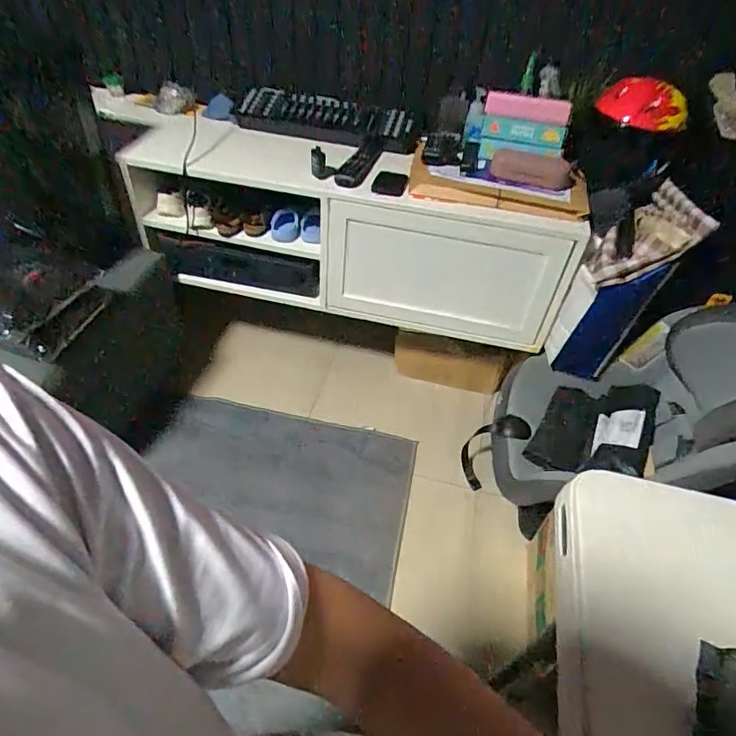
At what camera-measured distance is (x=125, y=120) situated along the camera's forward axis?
1319 mm

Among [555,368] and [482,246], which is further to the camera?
[555,368]

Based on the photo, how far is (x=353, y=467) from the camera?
1.338m

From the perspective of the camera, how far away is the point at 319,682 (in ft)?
1.098

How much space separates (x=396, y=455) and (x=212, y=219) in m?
0.767

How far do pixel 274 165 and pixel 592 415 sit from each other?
0.991 m

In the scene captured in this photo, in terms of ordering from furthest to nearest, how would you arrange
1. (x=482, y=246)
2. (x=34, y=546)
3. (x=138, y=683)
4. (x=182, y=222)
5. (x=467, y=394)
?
(x=467, y=394) → (x=182, y=222) → (x=482, y=246) → (x=138, y=683) → (x=34, y=546)

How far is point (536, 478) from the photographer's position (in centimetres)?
111.9

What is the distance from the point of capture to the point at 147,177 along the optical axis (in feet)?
3.920

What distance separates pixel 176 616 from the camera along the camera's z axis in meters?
0.259

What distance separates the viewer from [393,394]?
1708 millimetres

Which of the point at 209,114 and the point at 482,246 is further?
the point at 209,114

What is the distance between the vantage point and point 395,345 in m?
1.629

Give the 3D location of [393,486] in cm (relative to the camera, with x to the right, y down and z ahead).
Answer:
(6.4, 30.1, 127.1)

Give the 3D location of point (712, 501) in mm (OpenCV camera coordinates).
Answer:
(337, 130, 488)

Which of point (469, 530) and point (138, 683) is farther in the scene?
point (469, 530)

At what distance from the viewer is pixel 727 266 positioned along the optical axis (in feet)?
3.542

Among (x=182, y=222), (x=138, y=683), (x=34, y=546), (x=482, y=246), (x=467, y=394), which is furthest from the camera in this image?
(x=467, y=394)

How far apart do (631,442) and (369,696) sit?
0.978 m

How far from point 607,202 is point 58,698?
1.209 metres

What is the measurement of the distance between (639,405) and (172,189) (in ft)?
4.087

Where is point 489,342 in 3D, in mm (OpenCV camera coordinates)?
(314, -67, 1286)

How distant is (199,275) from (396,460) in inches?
28.77
